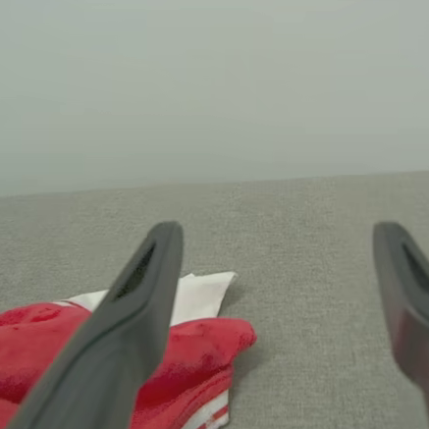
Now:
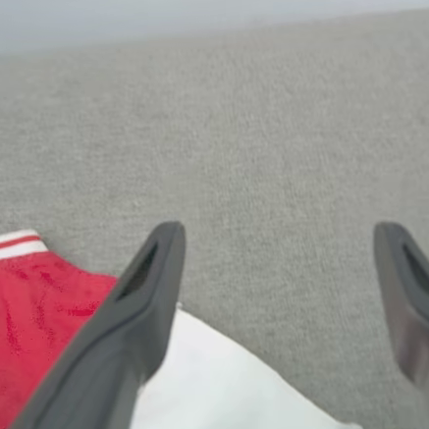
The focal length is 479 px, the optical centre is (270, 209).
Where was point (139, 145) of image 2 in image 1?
[311, 247]
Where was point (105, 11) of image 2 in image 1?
[256, 160]
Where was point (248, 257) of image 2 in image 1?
hidden
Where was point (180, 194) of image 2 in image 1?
[350, 283]
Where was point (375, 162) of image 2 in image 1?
out of view
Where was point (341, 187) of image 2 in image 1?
out of view
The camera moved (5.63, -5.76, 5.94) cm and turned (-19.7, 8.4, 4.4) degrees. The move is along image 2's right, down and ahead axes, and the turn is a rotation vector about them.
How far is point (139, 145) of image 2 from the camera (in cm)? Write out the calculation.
In image 1: (311, 247)
Lens distortion: small
With the camera's turn undone = (311, 247) rotated by (19.7, -8.4, -4.4) degrees = (237, 78)
Shift in x = 237 − 139 = 98 px
Pixels from centre = 237 − 270 = -33 px
Depth = (focal length × move right − pixels from centre × move ahead) ÷ shift = (479 × 5.63 − (-33) × 5.94) ÷ 98 = (2696.77 − (-196.02)) ÷ 98 = 2892.79 ÷ 98 = 29.5 cm
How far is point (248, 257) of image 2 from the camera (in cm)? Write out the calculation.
In image 1: hidden, so can't triangulate
Depth by eye ≈ 24.4 cm
